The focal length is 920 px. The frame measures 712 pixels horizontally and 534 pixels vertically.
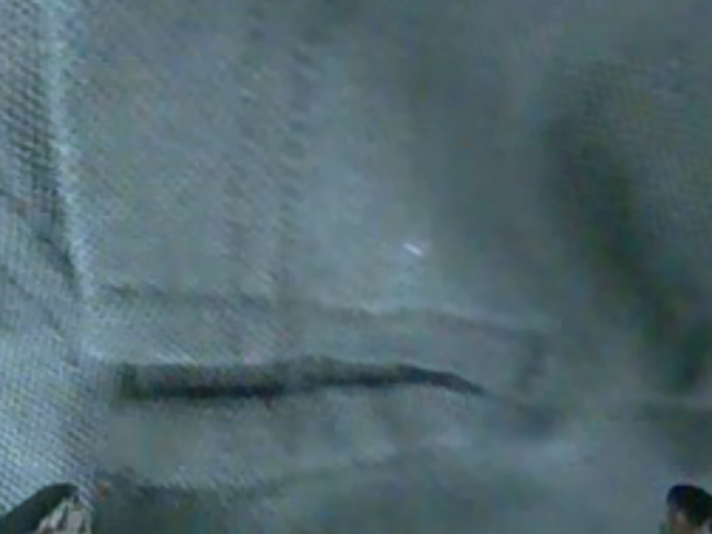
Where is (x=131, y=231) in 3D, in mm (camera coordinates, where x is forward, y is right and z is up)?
(95, -23, 4)

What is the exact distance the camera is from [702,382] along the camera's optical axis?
113 millimetres

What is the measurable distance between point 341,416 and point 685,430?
0.142 feet

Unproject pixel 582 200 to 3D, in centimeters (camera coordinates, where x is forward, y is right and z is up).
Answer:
(10.2, 2.5, 0.7)

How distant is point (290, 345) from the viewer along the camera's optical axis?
0.341 ft

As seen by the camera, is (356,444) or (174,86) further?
(356,444)

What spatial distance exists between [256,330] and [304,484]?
0.022 m

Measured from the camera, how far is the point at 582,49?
96 millimetres

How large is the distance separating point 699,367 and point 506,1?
0.051 metres

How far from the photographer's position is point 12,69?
0.089 metres

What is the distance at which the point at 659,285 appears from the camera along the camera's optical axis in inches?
4.21

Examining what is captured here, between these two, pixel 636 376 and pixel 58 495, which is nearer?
pixel 58 495

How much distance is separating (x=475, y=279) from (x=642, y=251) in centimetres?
2.0

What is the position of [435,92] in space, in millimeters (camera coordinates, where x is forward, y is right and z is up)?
(95, 8, 18)

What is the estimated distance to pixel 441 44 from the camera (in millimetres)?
94

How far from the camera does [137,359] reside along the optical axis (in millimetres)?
102

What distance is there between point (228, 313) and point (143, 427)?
0.058 feet

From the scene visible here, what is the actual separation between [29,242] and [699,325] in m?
0.076

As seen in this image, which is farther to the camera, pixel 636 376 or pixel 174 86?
pixel 636 376

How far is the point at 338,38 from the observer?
9.2 cm

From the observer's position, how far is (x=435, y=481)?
0.114 metres
